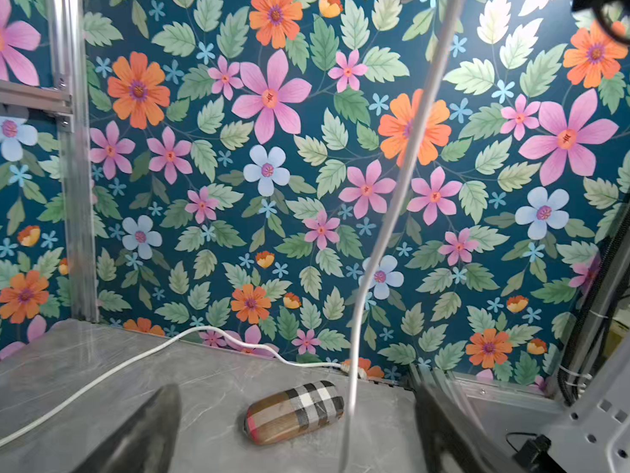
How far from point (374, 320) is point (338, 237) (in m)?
0.187

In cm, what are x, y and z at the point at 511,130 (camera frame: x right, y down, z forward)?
(34.1, -17.3, 51.1)

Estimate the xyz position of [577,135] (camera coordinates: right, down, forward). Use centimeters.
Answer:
(45.0, -16.3, 50.8)

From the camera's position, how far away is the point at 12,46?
411 millimetres

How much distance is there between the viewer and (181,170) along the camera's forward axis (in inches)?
21.98

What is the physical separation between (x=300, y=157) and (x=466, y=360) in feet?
1.726

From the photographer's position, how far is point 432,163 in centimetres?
53.1

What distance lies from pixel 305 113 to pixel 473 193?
34.0 centimetres

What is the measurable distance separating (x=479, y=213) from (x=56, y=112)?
0.783 metres

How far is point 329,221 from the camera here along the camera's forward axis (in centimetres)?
56.8

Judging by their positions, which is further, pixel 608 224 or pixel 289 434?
pixel 608 224

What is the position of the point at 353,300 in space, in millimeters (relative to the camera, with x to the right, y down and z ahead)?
(79, 127, 605)

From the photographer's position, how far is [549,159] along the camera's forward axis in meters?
0.519

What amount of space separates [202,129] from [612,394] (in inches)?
25.19

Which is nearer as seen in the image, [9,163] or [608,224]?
[9,163]

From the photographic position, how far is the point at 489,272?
0.571 meters

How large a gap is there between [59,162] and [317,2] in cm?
54.4

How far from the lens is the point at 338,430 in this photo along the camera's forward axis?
45.7 centimetres

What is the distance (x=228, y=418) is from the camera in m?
0.438

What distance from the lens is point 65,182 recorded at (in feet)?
1.762
